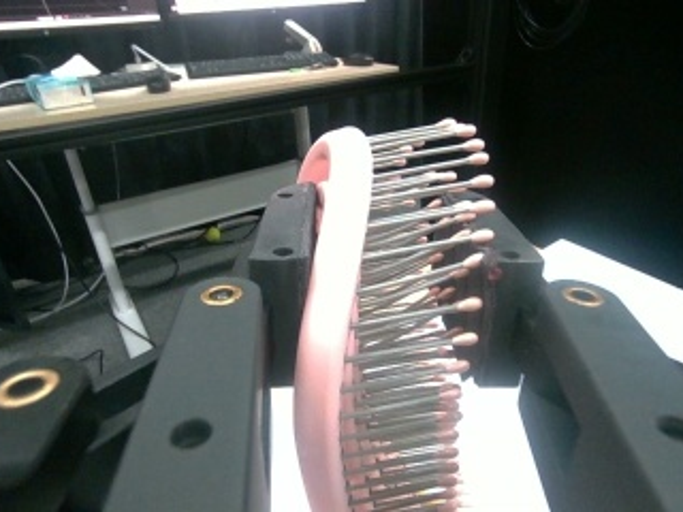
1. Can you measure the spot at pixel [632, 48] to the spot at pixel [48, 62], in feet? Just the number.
5.0
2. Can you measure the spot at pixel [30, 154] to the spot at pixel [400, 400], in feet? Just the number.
3.1
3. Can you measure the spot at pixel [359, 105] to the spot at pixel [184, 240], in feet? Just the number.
3.3
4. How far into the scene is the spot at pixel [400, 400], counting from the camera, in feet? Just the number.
0.3
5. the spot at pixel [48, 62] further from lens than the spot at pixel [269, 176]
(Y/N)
N
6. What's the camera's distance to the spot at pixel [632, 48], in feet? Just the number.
3.5
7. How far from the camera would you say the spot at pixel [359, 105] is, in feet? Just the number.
7.2
